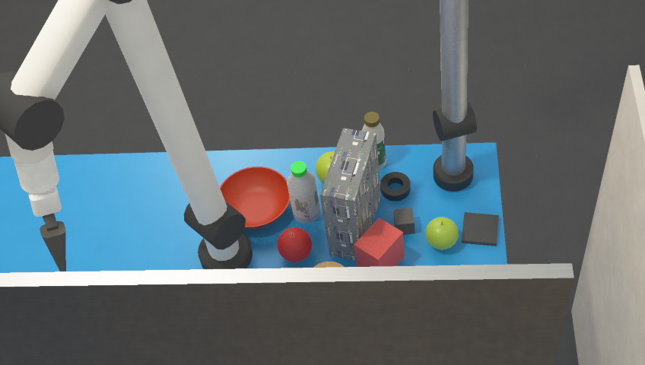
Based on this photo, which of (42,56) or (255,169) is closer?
(42,56)

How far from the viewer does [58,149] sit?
3.100 meters

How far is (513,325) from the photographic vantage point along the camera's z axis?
47.52 inches

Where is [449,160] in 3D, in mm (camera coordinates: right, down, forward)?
(250, -44, 1880)

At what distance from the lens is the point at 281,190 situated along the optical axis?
6.408 feet

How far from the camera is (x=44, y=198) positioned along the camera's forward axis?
1.390 meters

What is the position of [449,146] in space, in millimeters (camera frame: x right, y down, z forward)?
(246, -70, 1846)

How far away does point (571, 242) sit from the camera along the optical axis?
2.706m

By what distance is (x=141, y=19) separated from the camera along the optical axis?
4.345ft

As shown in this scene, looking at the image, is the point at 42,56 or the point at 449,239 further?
the point at 449,239

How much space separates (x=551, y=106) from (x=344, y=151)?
1439mm

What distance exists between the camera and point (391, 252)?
1.785 metres

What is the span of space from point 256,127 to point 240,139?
69mm

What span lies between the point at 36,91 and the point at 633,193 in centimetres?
111.7

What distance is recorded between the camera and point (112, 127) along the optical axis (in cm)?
313.7

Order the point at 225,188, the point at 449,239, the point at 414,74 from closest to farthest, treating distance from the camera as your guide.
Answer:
the point at 449,239
the point at 225,188
the point at 414,74

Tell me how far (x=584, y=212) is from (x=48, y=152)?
1.822 m
